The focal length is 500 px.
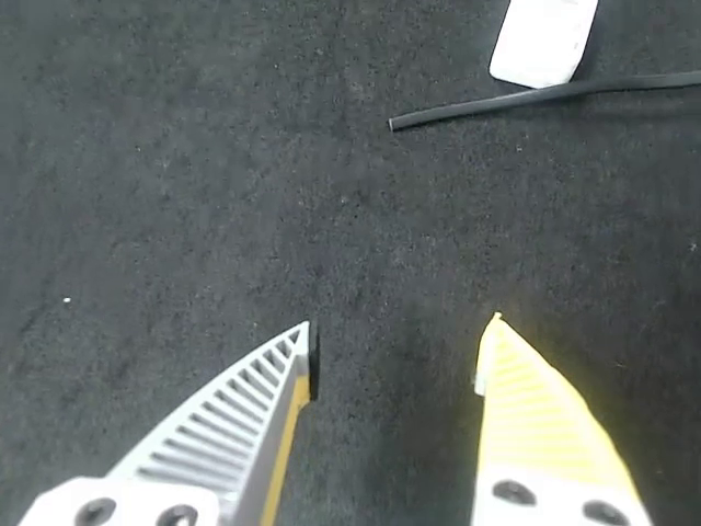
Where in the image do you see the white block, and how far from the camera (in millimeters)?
[546,39], 175 millimeters

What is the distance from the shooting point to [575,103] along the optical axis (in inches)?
7.46

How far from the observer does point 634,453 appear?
0.503 ft

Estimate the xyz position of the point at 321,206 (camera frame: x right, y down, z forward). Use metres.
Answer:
(-0.007, -0.019, 0.183)

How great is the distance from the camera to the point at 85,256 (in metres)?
0.18

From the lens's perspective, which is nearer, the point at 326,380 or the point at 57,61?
the point at 326,380

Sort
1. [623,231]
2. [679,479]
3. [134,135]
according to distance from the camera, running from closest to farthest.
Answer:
1. [679,479]
2. [623,231]
3. [134,135]

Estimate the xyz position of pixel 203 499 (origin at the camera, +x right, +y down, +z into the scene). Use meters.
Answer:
(-0.019, 0.034, 0.070)

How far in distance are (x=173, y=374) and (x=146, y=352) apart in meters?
0.01

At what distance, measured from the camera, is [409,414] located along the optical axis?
16.1 centimetres

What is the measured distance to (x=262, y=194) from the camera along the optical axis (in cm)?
18.5

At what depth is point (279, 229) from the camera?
0.594ft

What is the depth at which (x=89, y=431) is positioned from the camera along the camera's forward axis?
16.5 cm

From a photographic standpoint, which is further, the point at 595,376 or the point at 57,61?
the point at 57,61

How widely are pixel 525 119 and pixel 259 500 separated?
162 mm

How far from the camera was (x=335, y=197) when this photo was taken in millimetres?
183

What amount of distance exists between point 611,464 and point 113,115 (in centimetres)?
20.0

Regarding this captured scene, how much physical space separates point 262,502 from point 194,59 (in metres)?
0.18
